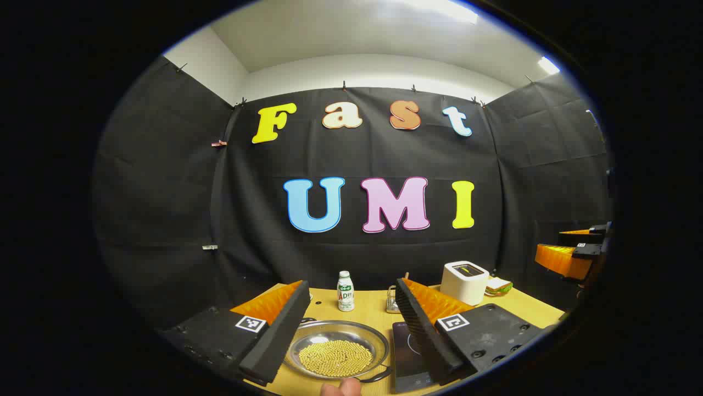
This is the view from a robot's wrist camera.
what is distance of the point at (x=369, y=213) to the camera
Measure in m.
Looks like 0.915 m.
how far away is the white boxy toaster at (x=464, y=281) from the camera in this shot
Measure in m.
Estimated at 0.453 m.
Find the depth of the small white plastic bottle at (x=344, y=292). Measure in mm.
I'd say 584 mm.
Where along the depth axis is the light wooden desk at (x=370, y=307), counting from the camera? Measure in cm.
Roughly 60.8 cm from the viewpoint.
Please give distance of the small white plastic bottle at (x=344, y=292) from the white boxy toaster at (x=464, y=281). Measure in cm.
Somewhere around 44.1 cm.
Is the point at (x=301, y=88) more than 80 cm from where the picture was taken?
Yes.
